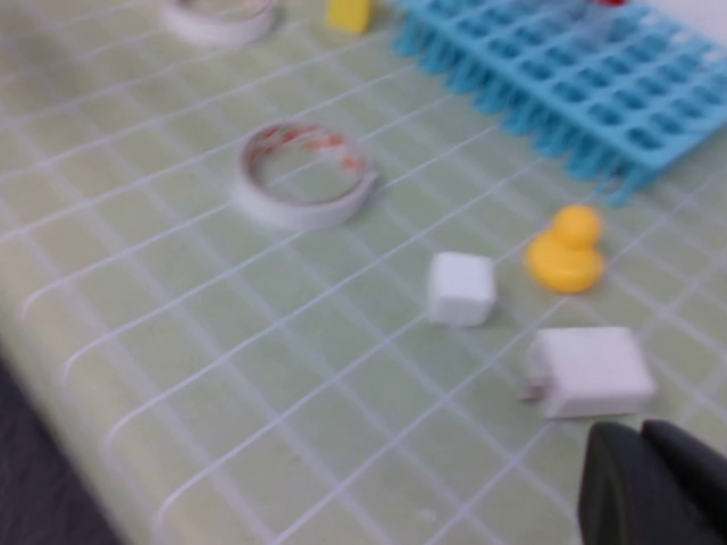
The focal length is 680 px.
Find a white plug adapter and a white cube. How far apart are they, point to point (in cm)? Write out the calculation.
White plug adapter: at (591, 372), depth ≈ 37.8 cm
White cube: at (462, 290), depth ≈ 40.6 cm
Gap across the image ≈ 7.9 cm
Depth gap = 40.6 - 37.8 = 2.8 cm
Total distance = √(gap across the image² + depth gap²) = √(7.9² + 2.8²) = 8.4 cm
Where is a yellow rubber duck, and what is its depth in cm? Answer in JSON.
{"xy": [567, 251], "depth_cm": 44.6}
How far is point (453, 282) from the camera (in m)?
0.407
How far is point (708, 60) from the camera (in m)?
0.580
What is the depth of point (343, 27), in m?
0.623
